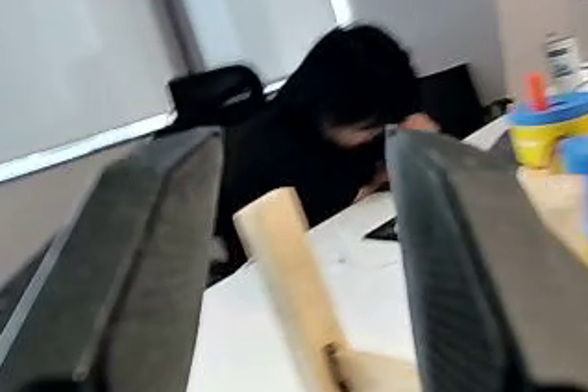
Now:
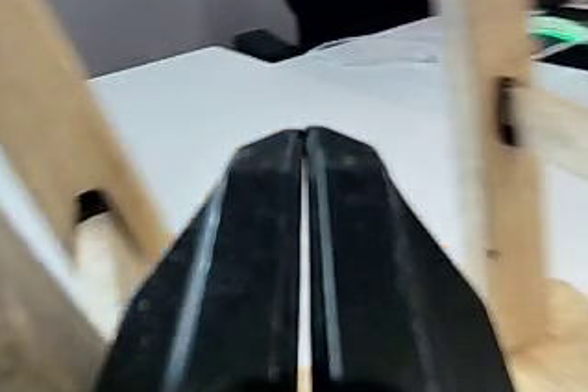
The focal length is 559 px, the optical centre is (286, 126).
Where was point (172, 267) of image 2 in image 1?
on the gripper
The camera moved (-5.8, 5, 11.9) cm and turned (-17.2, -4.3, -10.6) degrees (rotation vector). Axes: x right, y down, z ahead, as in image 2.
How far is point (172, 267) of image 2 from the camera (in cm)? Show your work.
Match in image 1: it moves with the camera, so can't triangulate
Depth by eye ~ 6.8 cm
